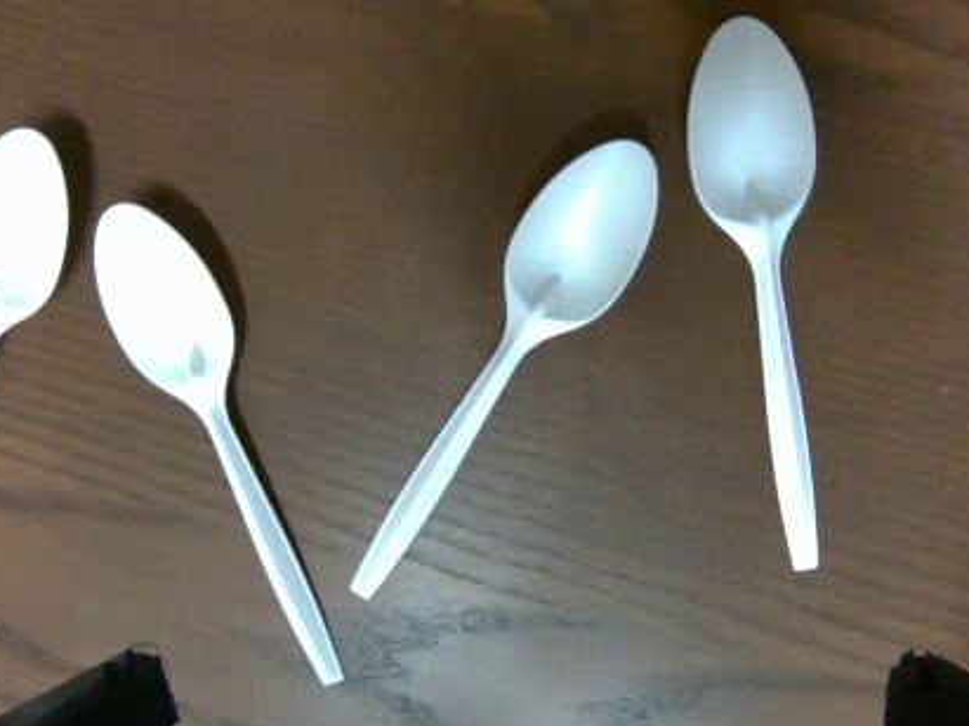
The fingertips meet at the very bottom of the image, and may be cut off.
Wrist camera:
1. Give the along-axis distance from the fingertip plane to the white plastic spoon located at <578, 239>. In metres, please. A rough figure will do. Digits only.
0.16
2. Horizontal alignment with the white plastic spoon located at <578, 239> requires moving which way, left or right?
right
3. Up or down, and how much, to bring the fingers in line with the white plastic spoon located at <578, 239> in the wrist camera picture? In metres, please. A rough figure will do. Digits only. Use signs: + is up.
+0.02
